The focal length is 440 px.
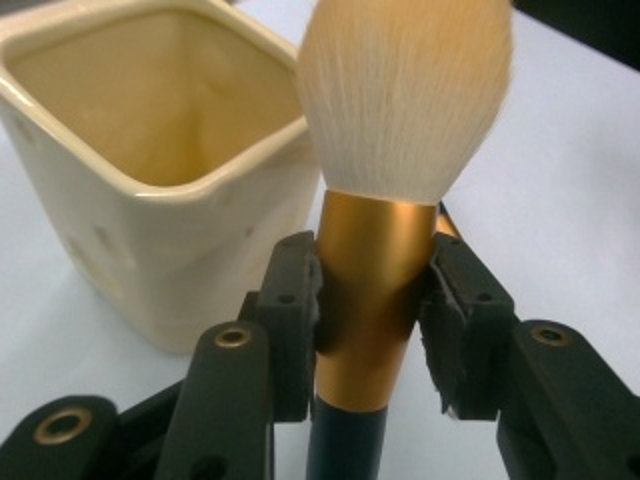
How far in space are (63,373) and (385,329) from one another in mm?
151

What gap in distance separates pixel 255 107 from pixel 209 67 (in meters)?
0.023

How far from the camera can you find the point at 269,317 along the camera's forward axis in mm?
68

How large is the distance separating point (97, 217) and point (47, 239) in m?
0.111

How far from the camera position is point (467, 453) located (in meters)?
0.190

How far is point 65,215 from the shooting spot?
0.138 m

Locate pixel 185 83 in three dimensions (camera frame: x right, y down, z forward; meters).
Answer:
(-0.055, -0.064, 0.178)

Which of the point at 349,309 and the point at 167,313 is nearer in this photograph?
the point at 349,309

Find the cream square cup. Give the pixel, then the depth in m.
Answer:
[143, 201], 0.101 m

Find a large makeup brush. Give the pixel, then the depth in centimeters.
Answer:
(403, 99), 6.6 centimeters

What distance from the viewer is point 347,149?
0.072 meters

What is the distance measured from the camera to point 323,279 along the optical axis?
0.086m

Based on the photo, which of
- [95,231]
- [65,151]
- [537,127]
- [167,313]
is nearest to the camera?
[65,151]

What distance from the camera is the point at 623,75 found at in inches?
17.15

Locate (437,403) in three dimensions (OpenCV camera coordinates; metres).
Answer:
(0.054, 0.076, 0.200)

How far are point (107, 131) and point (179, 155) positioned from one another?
40 mm

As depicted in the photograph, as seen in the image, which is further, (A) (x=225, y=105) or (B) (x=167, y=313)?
(A) (x=225, y=105)

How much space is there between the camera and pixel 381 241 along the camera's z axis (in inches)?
3.05

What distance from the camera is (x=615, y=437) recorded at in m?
0.047
